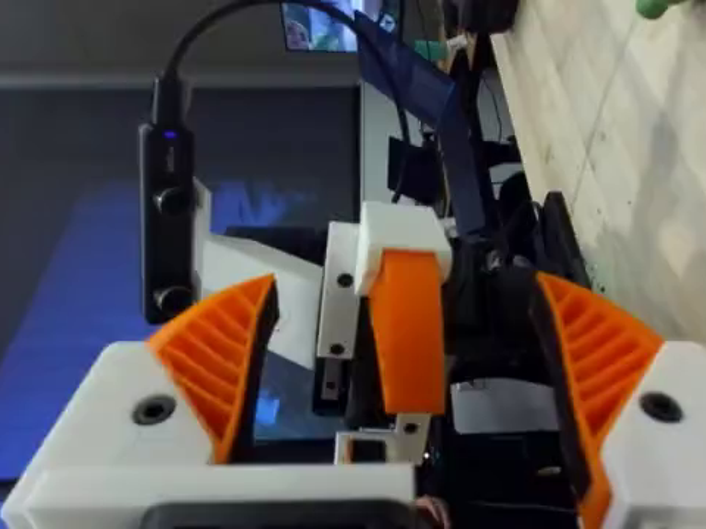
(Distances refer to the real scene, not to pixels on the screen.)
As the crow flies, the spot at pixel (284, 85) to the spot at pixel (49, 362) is 7.4 ft.
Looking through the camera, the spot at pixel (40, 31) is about 10.7 ft away.
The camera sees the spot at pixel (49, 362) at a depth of 8.2 ft.
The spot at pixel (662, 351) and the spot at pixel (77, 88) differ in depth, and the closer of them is the spot at pixel (662, 351).
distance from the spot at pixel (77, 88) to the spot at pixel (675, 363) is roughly 12.6 ft
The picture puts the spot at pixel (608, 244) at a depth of 1.3 ft.
